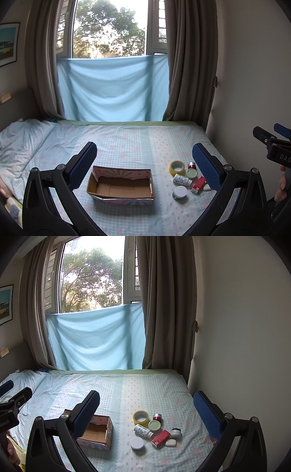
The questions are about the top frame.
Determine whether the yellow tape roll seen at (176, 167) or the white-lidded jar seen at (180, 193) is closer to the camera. the white-lidded jar
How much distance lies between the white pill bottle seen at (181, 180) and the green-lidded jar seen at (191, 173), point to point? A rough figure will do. 3 in
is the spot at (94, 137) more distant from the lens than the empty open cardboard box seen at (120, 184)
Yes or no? yes
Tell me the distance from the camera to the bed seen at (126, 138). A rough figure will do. 36 in
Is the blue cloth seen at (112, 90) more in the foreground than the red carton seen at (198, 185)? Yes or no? no
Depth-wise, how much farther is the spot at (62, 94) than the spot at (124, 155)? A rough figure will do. 15 in
